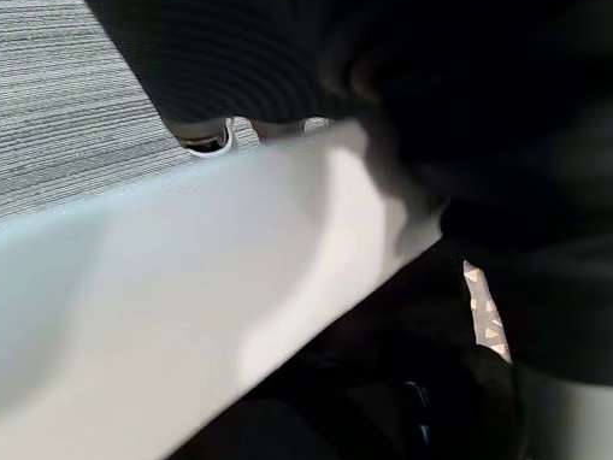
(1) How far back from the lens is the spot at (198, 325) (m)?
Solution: 0.061 m
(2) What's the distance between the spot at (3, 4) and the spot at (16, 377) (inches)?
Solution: 27.8 in
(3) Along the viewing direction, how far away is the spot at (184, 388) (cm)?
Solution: 6.0 cm
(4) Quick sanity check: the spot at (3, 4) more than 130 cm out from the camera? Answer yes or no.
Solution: no
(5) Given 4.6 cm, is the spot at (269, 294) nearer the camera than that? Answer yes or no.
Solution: no
